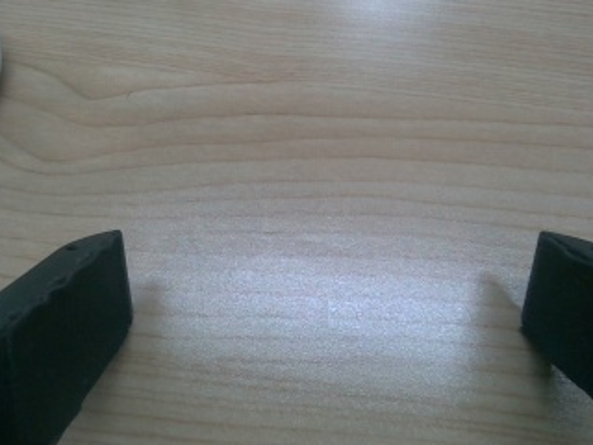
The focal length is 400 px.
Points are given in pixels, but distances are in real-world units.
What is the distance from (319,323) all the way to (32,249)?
78 millimetres

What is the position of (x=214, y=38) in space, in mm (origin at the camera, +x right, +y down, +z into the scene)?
(-29, -65, 141)

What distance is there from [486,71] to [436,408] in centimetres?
10.8

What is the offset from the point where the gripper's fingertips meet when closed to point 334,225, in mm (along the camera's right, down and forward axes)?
(3, -6, -3)

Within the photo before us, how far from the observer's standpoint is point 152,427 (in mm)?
88

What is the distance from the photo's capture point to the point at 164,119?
0.408 feet

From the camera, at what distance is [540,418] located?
0.090 metres

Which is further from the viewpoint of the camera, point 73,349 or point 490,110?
point 490,110

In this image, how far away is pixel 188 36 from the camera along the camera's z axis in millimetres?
141

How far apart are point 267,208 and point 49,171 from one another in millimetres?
65

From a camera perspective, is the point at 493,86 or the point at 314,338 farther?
the point at 493,86

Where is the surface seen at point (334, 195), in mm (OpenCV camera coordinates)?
(11, -8, 114)

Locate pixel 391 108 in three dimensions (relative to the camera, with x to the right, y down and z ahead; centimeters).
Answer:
(3.0, -3.6, 12.8)

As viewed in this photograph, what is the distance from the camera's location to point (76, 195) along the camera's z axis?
0.112 m

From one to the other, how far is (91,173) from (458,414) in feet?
0.375

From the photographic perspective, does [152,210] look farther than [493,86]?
No

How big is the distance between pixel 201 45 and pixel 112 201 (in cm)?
6.5

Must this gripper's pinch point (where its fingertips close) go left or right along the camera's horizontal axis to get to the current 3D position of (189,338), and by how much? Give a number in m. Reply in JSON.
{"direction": "left", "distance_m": 0.033}

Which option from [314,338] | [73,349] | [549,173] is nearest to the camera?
[73,349]

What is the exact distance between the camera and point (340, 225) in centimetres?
11.0

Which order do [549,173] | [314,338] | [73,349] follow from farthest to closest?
[549,173]
[314,338]
[73,349]

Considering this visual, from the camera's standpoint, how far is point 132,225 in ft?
0.355

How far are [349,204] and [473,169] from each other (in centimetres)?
3.9

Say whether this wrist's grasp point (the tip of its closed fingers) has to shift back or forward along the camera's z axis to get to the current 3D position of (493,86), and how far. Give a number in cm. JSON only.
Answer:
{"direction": "forward", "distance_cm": 2.0}

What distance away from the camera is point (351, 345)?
9.6 centimetres

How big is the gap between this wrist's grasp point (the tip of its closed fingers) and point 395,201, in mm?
24

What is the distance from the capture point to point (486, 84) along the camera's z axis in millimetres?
133
